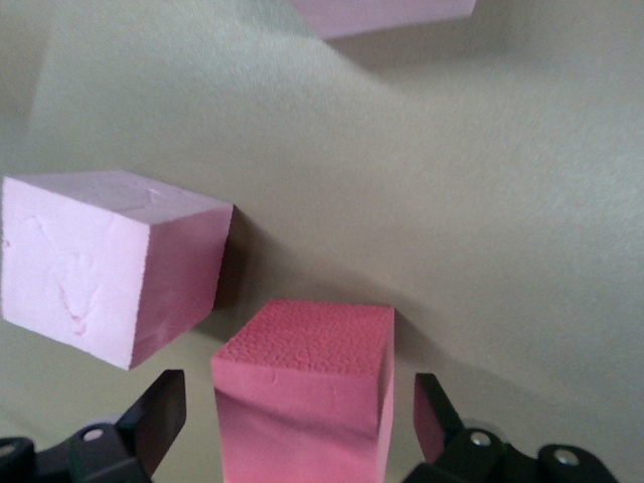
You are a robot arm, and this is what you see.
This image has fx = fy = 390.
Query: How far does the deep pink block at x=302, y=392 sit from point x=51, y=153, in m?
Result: 0.185 m
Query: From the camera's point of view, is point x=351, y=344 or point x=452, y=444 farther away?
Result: point x=351, y=344
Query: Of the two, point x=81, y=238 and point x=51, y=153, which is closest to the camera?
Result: point x=81, y=238
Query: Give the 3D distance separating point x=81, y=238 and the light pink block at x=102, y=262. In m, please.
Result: 0.011 m
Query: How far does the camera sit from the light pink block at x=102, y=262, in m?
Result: 0.139 m
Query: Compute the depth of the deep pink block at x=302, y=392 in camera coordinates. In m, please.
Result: 0.131 m
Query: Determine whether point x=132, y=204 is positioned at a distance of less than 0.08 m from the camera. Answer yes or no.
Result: no
